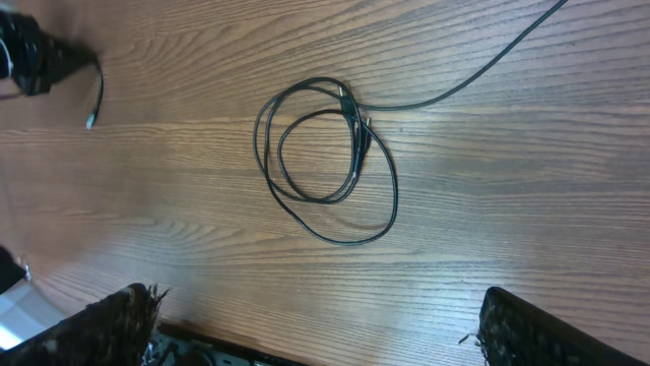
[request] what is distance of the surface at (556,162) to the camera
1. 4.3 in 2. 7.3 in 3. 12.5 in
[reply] 3
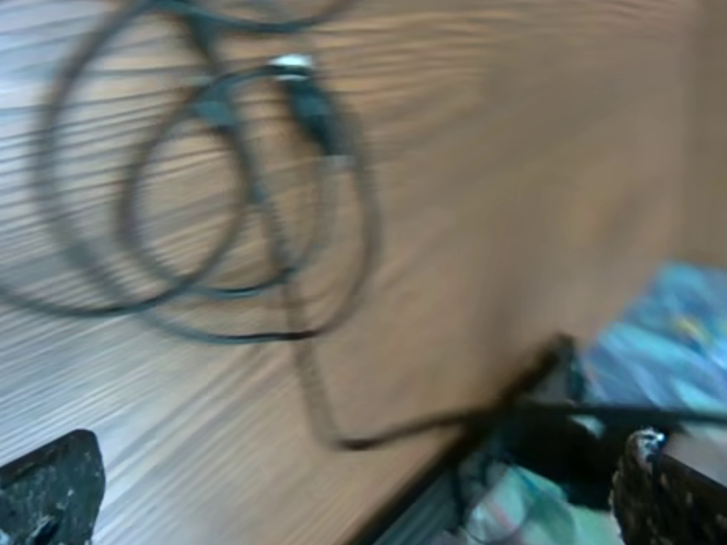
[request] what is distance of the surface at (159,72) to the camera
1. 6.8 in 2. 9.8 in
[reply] 2
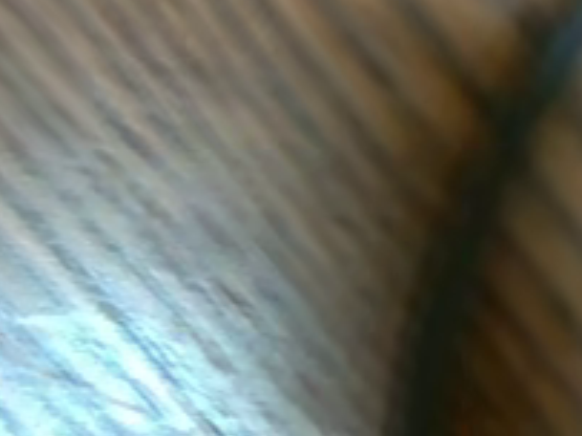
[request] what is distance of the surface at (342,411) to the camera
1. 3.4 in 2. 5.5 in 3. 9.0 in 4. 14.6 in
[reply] 1
